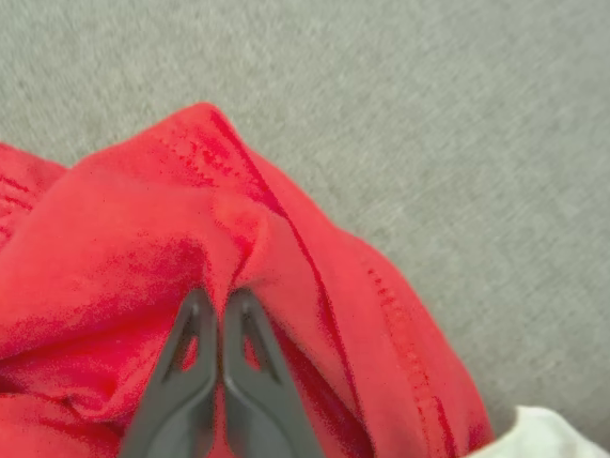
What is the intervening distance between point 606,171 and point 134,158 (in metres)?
0.163

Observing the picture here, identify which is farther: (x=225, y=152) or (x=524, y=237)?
(x=524, y=237)

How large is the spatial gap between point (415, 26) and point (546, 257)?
0.292 ft

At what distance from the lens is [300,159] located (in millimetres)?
168

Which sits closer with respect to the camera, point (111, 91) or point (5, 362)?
point (5, 362)

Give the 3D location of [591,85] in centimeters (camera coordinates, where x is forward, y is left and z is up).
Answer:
(20.9, -10.2, 5.1)

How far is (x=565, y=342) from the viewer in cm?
17.9

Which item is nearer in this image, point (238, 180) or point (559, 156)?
point (238, 180)

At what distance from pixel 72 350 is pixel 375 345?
0.240 ft

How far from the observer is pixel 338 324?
12.1 centimetres

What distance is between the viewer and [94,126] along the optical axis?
0.501 feet

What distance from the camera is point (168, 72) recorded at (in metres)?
0.163

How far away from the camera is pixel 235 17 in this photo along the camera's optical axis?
173 millimetres

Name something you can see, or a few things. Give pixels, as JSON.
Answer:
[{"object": "garment", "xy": [66, 247]}]

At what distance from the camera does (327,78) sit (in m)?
0.177

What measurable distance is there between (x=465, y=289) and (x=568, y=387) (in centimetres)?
4.6

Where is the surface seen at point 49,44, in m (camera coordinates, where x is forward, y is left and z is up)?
(0.155, 0.079, 0.058)

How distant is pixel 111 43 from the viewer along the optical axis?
0.160m
